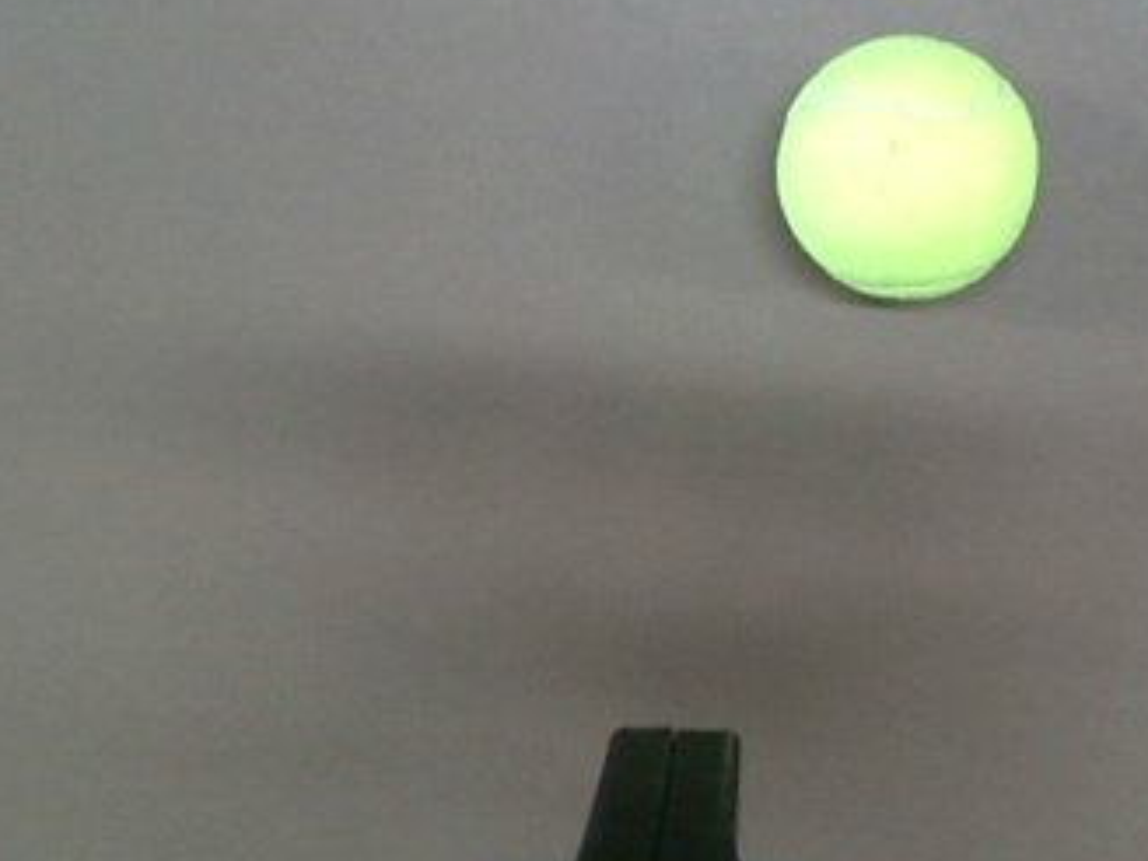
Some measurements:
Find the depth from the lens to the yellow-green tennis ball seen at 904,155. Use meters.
0.325 meters
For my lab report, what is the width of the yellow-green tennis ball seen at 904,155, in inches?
2.5 inches
